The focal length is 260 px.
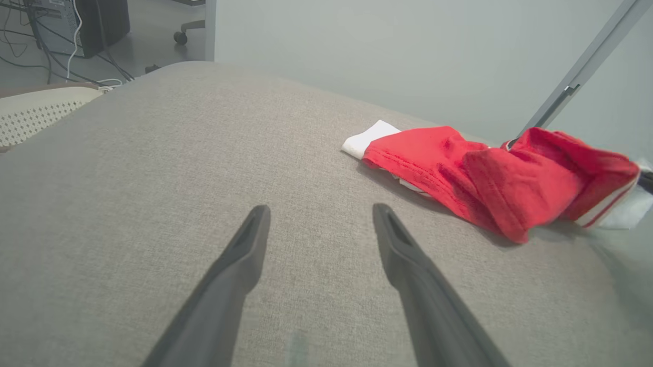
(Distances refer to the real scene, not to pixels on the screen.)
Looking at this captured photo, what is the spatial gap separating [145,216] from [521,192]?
31.5cm

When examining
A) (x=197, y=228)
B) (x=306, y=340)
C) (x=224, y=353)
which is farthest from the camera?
(x=197, y=228)

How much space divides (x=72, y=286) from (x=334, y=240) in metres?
0.17

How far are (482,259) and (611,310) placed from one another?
149 mm

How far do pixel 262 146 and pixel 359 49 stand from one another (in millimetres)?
562

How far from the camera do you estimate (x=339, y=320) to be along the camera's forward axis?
0.17 meters

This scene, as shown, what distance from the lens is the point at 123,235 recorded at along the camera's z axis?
0.17 metres

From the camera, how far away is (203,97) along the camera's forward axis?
13.05 inches

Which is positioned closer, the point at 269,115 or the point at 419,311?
the point at 419,311

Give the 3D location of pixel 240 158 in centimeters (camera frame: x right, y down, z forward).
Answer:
(-8.3, -2.4, 25.1)

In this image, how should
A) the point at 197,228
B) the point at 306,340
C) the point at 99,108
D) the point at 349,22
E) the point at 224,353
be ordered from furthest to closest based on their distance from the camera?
the point at 349,22 > the point at 99,108 > the point at 197,228 > the point at 306,340 > the point at 224,353

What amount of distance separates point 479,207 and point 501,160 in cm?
5.6

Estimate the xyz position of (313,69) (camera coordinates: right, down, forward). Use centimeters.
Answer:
(-3.8, -32.6, 75.0)

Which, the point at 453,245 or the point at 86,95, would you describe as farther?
the point at 86,95

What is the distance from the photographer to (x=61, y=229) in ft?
0.54

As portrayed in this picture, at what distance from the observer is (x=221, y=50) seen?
73.9cm

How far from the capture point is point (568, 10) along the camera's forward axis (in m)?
0.61

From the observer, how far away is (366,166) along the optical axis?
0.29 meters

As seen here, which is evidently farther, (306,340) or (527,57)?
(527,57)

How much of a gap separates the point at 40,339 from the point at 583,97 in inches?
45.28

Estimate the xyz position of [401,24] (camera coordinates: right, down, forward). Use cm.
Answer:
(19.1, -40.3, 66.4)

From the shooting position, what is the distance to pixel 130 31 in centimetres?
154.6

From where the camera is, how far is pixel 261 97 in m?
0.37
